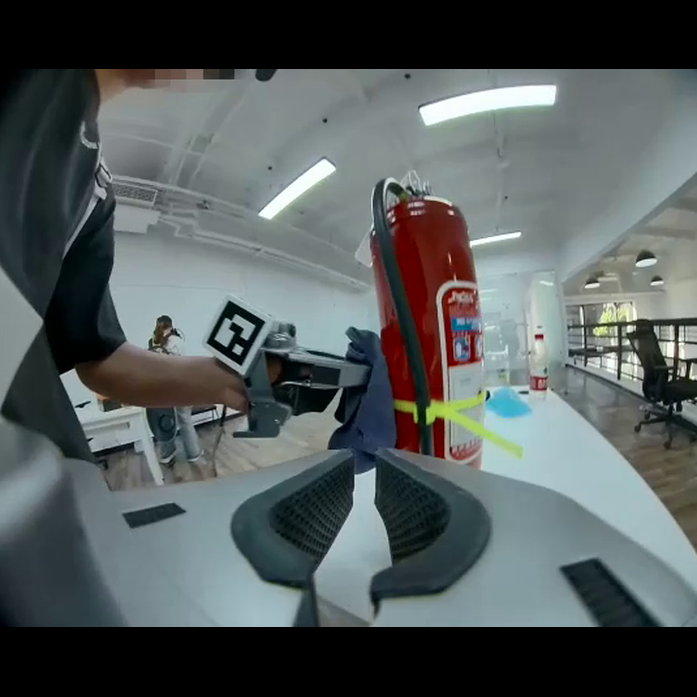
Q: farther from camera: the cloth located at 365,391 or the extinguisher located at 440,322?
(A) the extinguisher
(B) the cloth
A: (B) the cloth
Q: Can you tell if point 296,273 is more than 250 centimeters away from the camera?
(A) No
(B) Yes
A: (B) Yes
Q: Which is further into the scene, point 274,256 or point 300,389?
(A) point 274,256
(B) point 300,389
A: (A) point 274,256
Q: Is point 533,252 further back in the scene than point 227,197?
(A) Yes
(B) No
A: (A) Yes
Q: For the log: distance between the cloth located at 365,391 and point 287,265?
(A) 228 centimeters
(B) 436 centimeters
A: (B) 436 centimeters
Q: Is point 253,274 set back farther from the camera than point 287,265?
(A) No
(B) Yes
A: (A) No
